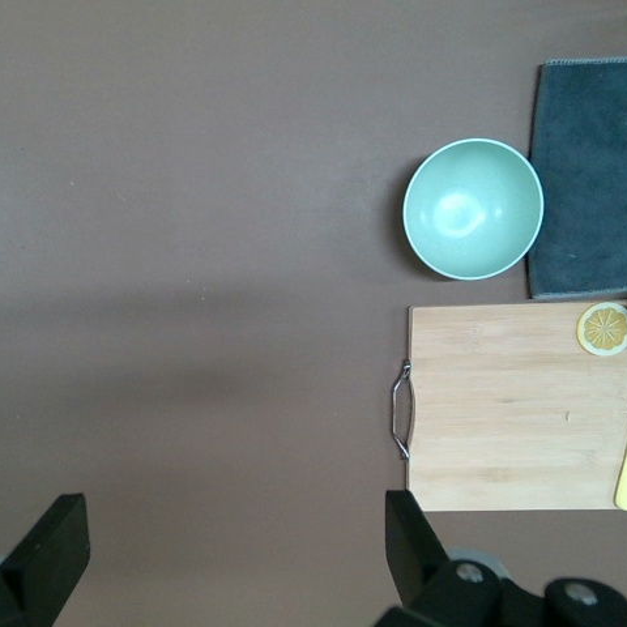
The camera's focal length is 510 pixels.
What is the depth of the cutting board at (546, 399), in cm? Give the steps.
Physical size ≈ 23.6 cm
Endpoints: (546, 304), (548, 509)
Size in the image = √((548 - 546)² + (509 - 304)²) = 205 px
Distance = focal length × physical size / size in the image = 510 × 23.6 / 205 = 58.7 cm
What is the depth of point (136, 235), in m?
0.55
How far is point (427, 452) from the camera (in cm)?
56.7
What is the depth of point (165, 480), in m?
0.59
